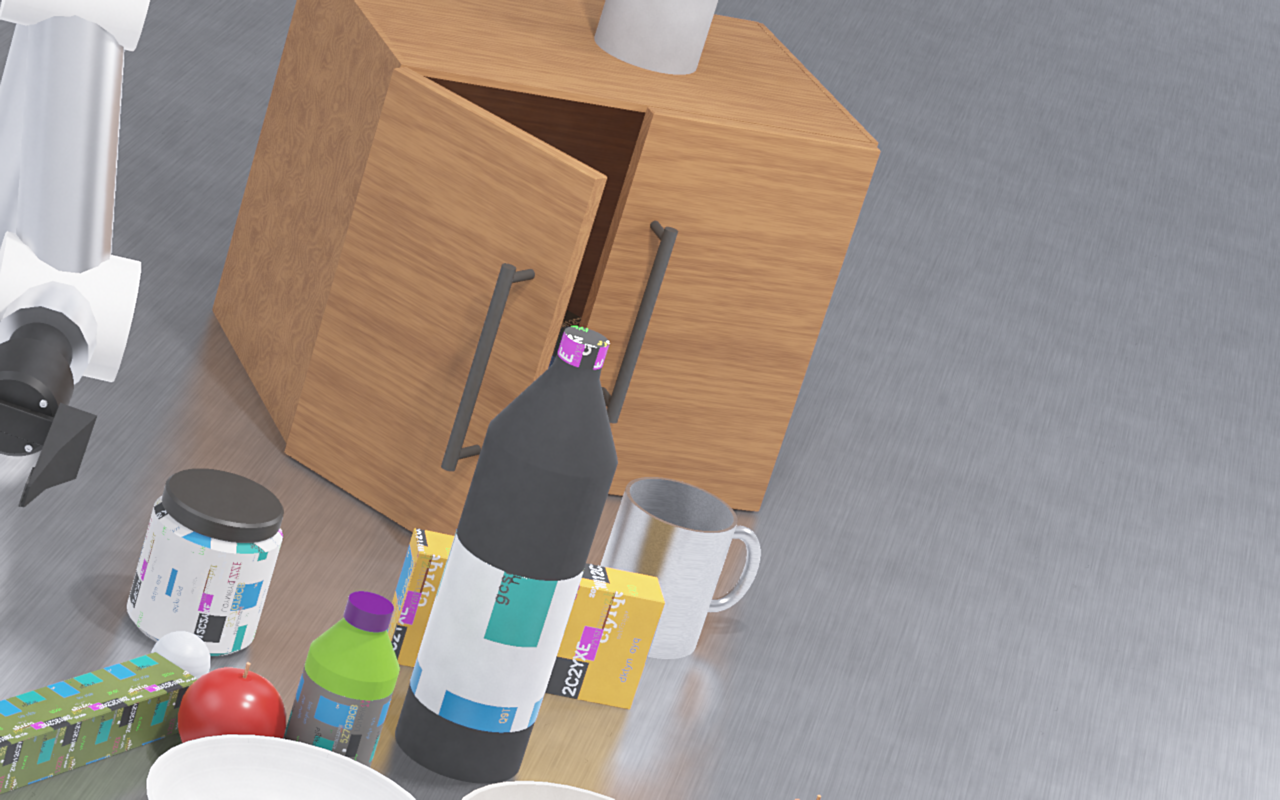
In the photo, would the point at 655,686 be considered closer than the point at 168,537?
No

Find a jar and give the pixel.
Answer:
(207,559)

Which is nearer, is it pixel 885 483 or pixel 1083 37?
pixel 885 483

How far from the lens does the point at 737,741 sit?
2755 mm

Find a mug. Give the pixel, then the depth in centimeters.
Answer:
(679, 554), 280.6 centimeters

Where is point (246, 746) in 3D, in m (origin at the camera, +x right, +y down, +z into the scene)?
(-0.248, 0.218, 2.451)

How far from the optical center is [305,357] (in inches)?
117.24

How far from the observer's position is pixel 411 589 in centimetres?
268.5

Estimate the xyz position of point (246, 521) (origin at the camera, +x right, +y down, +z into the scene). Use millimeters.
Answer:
(-263, 81, 2603)

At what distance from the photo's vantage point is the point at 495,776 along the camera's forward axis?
259.0 centimetres

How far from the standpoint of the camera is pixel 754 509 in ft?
10.285

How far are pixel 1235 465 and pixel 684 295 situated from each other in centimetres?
76.3

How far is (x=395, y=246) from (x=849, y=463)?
0.576 metres

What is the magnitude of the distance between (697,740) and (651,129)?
0.491m

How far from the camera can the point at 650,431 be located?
3.067 m

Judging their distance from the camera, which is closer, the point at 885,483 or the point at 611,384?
the point at 611,384

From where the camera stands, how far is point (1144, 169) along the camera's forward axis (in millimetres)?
4356

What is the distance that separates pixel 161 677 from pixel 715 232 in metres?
0.689

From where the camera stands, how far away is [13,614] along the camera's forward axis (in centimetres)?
261.0
